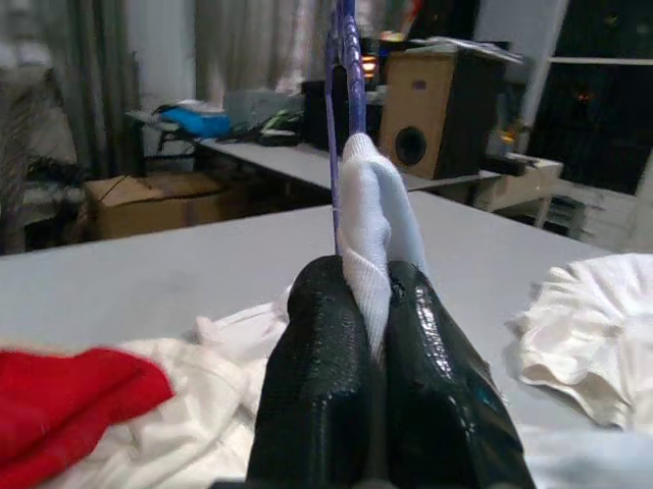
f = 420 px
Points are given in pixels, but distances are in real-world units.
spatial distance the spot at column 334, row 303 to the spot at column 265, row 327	15.4 inches
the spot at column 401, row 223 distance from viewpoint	3.4 inches
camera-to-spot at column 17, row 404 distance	8.9 inches
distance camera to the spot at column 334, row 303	2.7 inches
